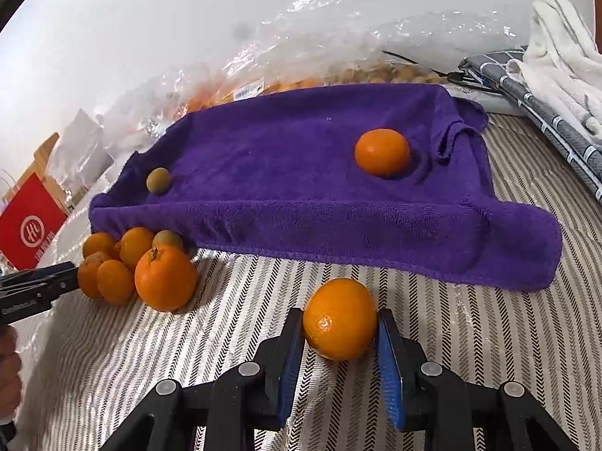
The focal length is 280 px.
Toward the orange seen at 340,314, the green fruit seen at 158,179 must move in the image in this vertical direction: down.
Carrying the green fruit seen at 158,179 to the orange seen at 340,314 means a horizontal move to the right in the frame.
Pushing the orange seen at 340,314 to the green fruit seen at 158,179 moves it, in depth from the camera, farther
